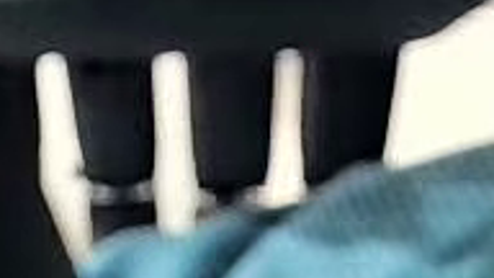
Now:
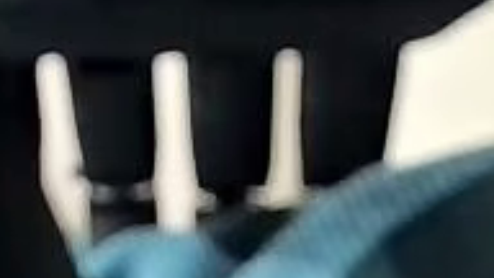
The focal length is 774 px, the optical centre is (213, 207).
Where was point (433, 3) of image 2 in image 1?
on the gripper
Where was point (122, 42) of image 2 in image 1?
on the gripper
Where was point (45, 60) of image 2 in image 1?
on the gripper
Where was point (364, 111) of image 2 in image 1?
on the gripper
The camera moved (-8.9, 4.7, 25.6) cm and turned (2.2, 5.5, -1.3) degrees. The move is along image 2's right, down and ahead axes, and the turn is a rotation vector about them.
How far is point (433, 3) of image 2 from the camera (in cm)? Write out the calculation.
In image 1: it moves with the camera, so can't triangulate
Estimated depth ~ 6.8 cm
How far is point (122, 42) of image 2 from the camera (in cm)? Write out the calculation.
In image 1: it moves with the camera, so can't triangulate
Estimated depth ~ 6.8 cm
